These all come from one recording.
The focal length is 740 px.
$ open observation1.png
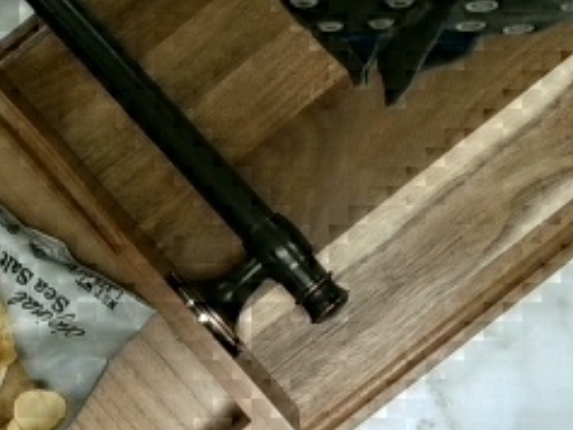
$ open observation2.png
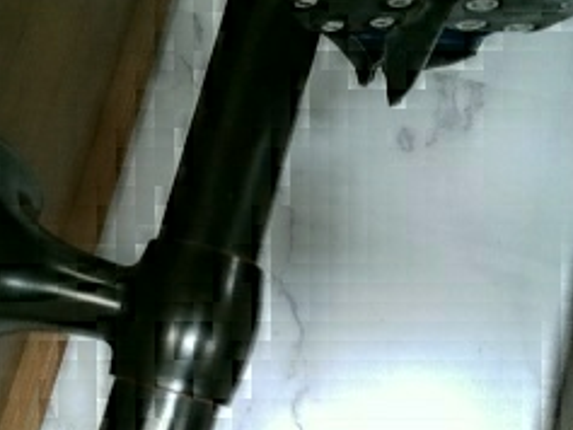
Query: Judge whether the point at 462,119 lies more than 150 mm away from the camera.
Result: yes
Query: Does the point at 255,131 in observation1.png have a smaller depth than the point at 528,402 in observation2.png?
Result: no
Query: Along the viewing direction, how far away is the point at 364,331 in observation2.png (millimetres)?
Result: 230 mm
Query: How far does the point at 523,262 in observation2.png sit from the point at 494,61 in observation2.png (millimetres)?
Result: 66 mm
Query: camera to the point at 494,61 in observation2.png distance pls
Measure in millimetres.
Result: 248 mm
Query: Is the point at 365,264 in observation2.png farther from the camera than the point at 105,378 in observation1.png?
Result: no
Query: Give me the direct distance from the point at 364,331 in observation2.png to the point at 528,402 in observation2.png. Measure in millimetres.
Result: 51 mm
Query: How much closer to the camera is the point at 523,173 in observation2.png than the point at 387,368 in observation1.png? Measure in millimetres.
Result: 189 mm
